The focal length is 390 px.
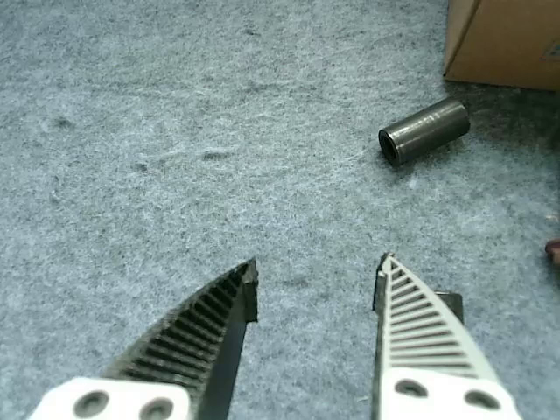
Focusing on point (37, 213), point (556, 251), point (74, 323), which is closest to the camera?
point (556, 251)

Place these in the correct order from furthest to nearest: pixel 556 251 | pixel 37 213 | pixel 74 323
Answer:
pixel 37 213, pixel 74 323, pixel 556 251

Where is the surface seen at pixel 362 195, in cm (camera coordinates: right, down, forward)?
(3.7, -0.6, 17.5)

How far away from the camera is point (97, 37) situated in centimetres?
22.6

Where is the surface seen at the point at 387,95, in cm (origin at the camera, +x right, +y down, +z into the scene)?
(5.1, -5.4, 18.9)

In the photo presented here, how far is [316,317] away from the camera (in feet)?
0.528

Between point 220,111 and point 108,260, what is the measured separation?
0.089 meters

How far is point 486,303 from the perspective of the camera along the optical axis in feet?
0.506

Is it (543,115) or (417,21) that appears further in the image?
(417,21)

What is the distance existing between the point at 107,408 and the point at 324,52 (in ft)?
0.599

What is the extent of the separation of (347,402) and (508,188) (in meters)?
0.109

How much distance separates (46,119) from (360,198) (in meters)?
0.170

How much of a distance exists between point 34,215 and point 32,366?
70 millimetres

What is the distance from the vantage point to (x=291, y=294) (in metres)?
0.165

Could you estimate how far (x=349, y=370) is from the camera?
6.03 inches

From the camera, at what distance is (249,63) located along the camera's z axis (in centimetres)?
20.6

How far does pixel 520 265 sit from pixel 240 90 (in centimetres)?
14.9

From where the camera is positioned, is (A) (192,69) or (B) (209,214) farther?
(A) (192,69)

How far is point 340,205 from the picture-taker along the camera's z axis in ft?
0.573

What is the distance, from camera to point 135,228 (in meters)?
0.184

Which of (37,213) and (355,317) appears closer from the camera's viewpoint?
(355,317)

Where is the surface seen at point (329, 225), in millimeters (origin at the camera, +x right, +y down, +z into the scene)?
(22, 7, 172)

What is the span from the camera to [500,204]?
166mm
